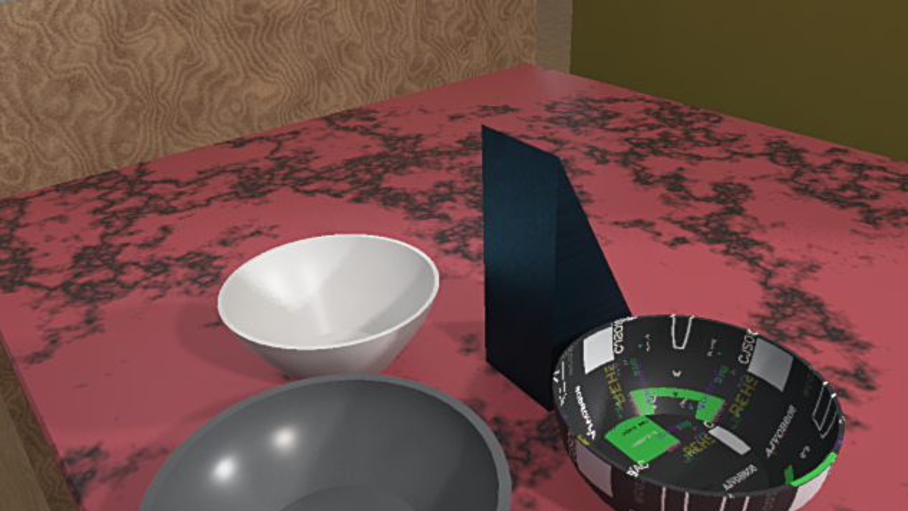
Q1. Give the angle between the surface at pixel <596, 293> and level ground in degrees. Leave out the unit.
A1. 90

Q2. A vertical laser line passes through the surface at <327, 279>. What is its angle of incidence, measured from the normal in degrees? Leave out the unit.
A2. 58

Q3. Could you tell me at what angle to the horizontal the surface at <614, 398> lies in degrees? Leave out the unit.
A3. 55

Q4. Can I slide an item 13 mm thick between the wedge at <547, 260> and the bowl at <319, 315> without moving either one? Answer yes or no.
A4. yes

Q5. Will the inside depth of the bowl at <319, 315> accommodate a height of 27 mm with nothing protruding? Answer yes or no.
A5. yes

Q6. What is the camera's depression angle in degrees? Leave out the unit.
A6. 29

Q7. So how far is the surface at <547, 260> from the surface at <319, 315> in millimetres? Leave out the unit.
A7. 150

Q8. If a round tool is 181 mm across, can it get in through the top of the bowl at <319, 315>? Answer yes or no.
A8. no

